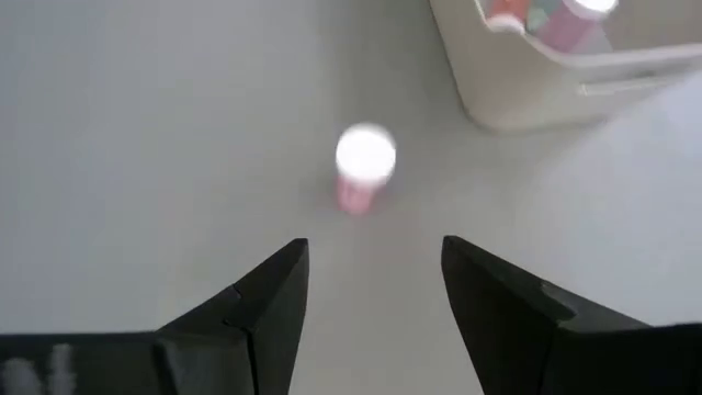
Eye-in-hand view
Would the gripper still be short of the white bin at (x=548, y=76) after advancing 1 inch in the direction it points? Answer yes or no.

yes

Please report the left/right offset of the white bin at (x=548, y=76) from the gripper. Give it in inches.

3.2 inches right

In the wrist image, what vertical offset does the white bin at (x=548, y=76) have from the end effector's pointing axis? Give it in inches.

2.0 inches up

